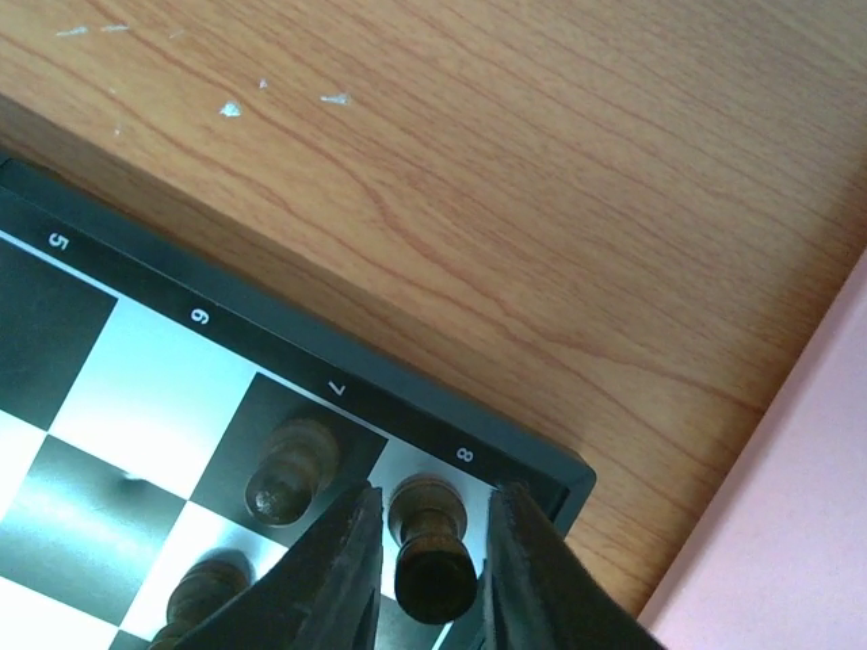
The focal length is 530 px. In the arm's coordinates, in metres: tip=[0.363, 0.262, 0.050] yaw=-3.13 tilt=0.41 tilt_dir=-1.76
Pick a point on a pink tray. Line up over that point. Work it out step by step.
Pink tray: at (768, 574)
Spot straight below the gripper: (440, 512)
Gap right in the picture ~ 0.091 m
Gap up in the picture ~ -0.035 m
Picture right, in the arm's axes = (cos(yaw), sin(yaw)) = (cos(-3.13), sin(-3.13)) = (-1.000, -0.012)
Picture up, in the arm's axes = (-sin(yaw), cos(yaw)) = (0.012, -1.000)
Move = gap right * picture right + gap up * picture up = 0.091 * (-1.000, -0.012) + (-0.035) * (0.012, -1.000) = (-0.091, 0.034) m
Target = tip + move = (0.363, 0.262) + (-0.091, 0.034) = (0.272, 0.296) m
Distance to move = sqrt((-0.091)**2 + 0.034**2) = 0.097 m
Lined up to begin with (within 0.02 m)? 0.097 >= 0.02, so no
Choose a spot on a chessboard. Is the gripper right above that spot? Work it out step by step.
Chessboard: at (145, 392)
Spot straight below the gripper: (440, 512)
Gap right in the picture ~ -0.060 m
Gap up in the picture ~ 0.019 m
Picture right, in the arm's axes = (cos(yaw), sin(yaw)) = (cos(-3.13), sin(-3.13)) = (-1.000, -0.012)
Picture up, in the arm's axes = (-sin(yaw), cos(yaw)) = (0.012, -1.000)
Move = gap right * picture right + gap up * picture up = -0.060 * (-1.000, -0.012) + 0.019 * (0.012, -1.000) = (0.060, -0.018) m
Target = tip + move = (0.363, 0.262) + (0.060, -0.018) = (0.423, 0.244) m
Distance to move = sqrt(0.060**2 + (-0.018)**2) = 0.063 m
Lined up (within 0.02 m)? 0.063 >= 0.02, so no
